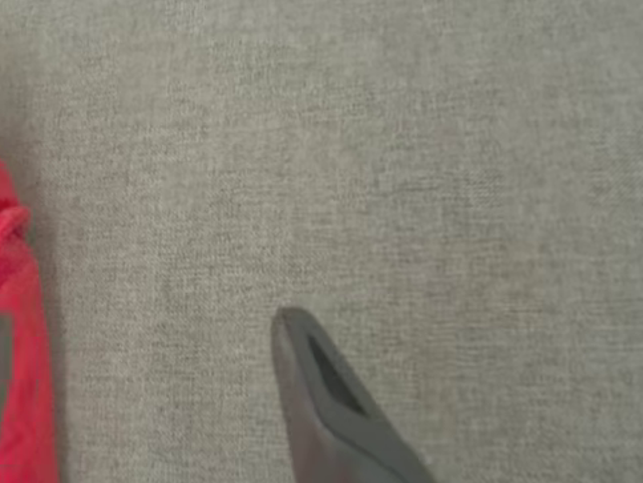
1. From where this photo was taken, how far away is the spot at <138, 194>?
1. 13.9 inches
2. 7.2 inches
2
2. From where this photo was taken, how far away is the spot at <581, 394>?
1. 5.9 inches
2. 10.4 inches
1
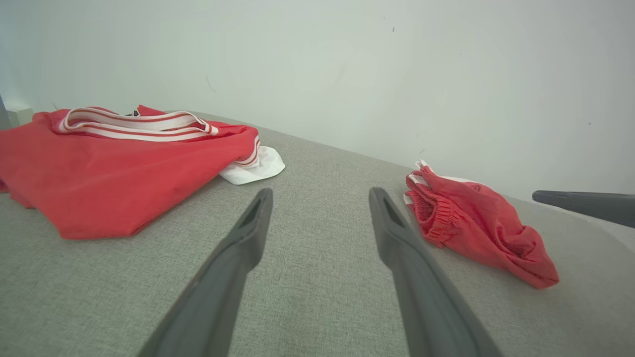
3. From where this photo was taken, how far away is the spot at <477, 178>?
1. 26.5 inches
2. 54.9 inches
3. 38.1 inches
1
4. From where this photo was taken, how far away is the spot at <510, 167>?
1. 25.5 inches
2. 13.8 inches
1
